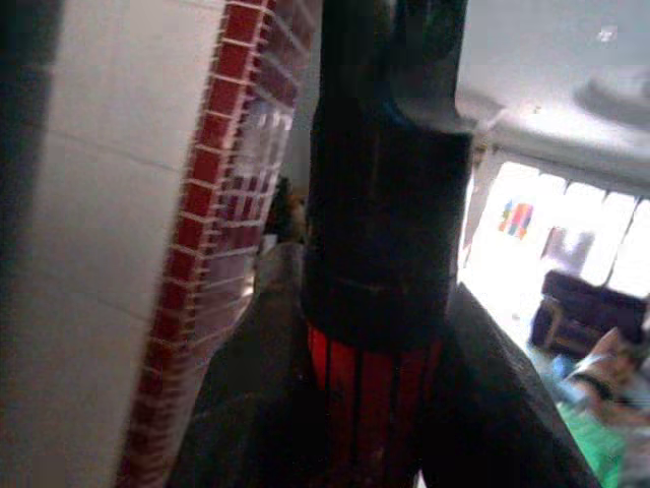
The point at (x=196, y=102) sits 53 centimeters from the camera.
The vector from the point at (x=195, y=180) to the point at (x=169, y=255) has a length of 11 centimeters.
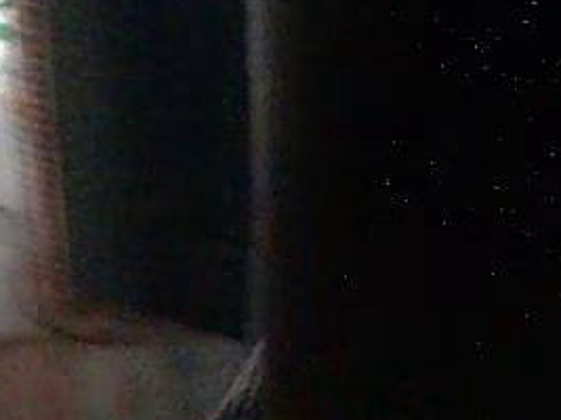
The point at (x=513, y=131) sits 6 centimeters from the camera.
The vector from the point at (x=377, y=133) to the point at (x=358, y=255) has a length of 1 centimeter.
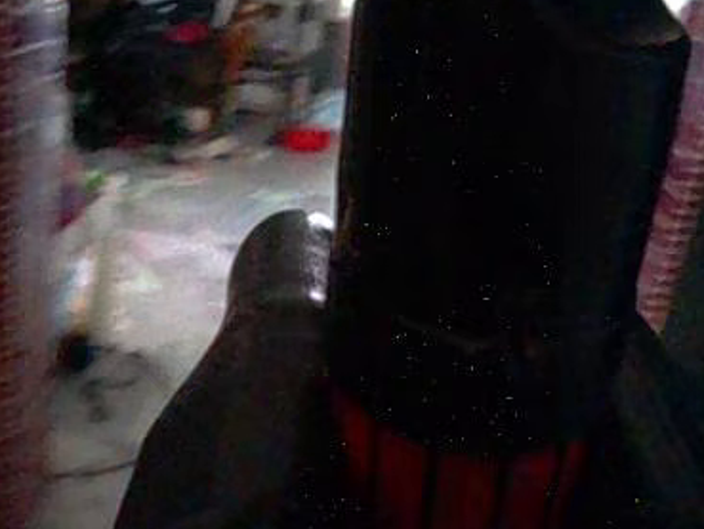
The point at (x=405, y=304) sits 6 centimeters from the camera.
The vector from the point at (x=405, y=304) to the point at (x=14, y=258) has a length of 96 centimeters.
